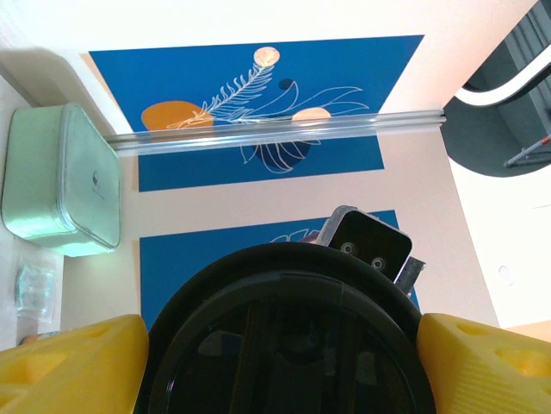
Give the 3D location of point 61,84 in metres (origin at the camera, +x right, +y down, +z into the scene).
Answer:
(-0.401, -0.227, 0.626)

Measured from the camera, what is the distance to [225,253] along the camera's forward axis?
0.766m

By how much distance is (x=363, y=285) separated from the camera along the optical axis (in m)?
0.097

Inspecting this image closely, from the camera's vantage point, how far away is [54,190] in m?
0.506

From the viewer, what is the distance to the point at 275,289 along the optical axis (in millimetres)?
87

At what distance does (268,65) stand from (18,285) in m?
0.567

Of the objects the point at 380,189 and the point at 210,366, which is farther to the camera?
the point at 380,189

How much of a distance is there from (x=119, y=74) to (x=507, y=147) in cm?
222.9

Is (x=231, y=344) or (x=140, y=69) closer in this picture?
(x=231, y=344)

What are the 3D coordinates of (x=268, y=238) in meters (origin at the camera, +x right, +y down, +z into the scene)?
(-0.018, 0.074, 0.787)

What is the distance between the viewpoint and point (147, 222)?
2.528 ft

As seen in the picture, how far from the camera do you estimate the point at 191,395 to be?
0.289ft

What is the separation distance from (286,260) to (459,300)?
0.827 meters

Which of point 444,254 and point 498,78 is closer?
point 444,254

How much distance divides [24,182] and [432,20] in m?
0.742

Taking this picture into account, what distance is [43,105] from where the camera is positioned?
668mm

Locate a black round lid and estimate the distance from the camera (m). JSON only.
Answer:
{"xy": [284, 337], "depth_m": 0.086}

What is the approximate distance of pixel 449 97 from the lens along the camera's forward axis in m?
0.868
